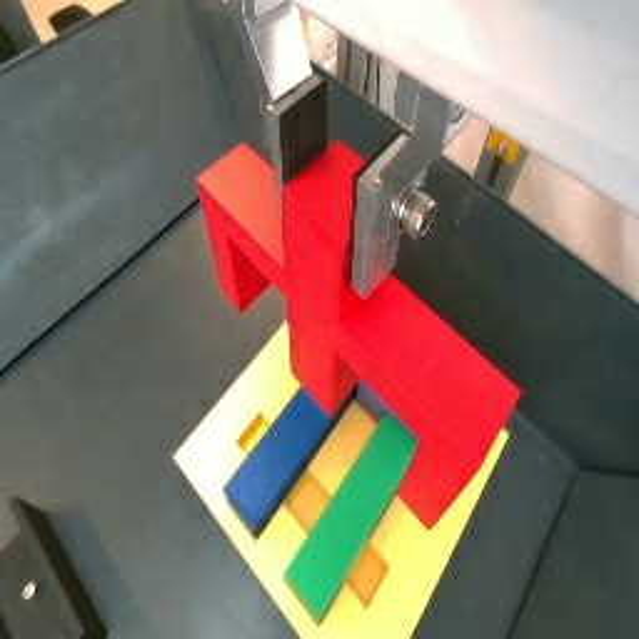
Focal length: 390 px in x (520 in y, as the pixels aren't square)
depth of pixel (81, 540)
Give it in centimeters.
38.5 cm
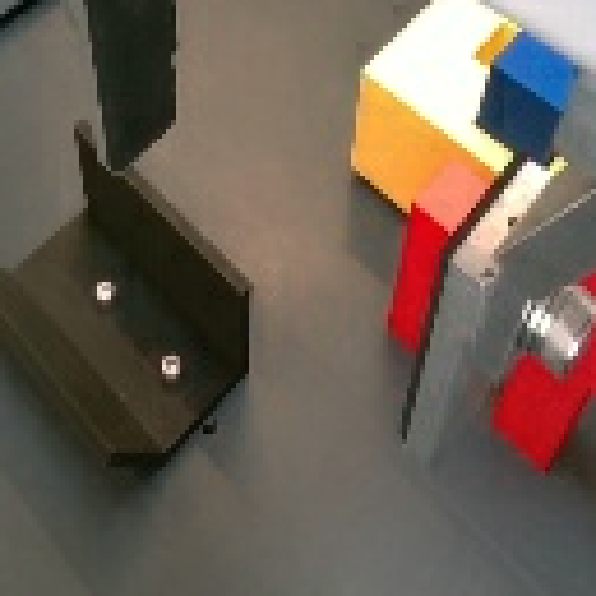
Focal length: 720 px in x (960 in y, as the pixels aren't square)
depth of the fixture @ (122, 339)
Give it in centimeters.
35.5 cm
